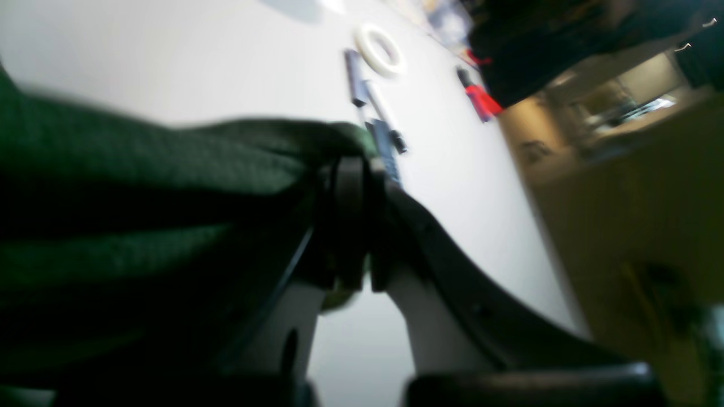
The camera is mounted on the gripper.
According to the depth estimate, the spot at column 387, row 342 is 37.8 centimeters from the camera.
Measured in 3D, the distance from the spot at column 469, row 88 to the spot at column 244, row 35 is 63.9 centimeters.
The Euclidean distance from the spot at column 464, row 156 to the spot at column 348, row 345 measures 49.9 centimeters.
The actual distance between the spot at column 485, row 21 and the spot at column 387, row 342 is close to 111.2 centimeters.
